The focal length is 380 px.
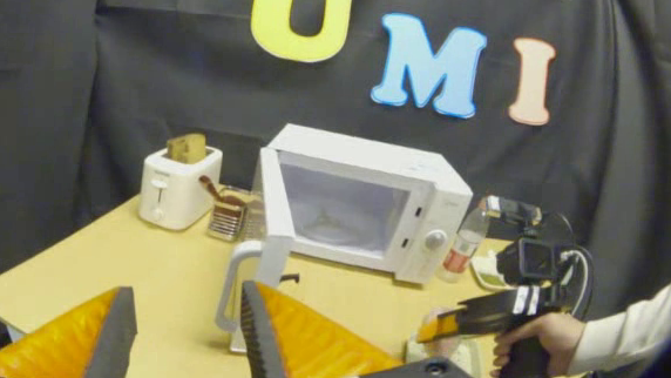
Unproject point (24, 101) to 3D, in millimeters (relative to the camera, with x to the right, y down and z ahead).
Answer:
(-800, -242, 699)

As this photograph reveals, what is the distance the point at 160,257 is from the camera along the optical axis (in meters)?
0.687

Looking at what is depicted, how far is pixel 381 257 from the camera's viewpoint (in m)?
0.828

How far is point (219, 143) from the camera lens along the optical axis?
114.8 cm

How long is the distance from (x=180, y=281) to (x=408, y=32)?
1.029m

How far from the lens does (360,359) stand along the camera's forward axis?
10.4 cm

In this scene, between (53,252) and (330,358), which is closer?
(330,358)

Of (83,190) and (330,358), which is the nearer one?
(330,358)

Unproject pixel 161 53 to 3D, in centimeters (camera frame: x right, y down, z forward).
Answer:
(-52.7, -48.2, 100.0)

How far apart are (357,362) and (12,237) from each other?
1.141 m

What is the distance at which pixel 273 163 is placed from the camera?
0.674 metres

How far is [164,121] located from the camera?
3.577 ft

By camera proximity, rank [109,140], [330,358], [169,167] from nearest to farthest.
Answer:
[330,358], [169,167], [109,140]

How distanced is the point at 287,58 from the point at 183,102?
372 mm

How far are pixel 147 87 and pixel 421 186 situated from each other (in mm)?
892

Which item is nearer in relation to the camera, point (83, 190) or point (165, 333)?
point (165, 333)

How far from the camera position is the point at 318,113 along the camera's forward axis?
118.3 centimetres

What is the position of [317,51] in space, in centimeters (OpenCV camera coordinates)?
(-3.6, -47.6, 109.5)

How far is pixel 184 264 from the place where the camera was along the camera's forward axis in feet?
2.286

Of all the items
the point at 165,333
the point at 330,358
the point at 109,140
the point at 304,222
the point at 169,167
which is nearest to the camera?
the point at 330,358

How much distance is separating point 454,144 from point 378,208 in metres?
0.512

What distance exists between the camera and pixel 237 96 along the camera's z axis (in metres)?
1.107

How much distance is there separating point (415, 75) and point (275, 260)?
0.946 meters
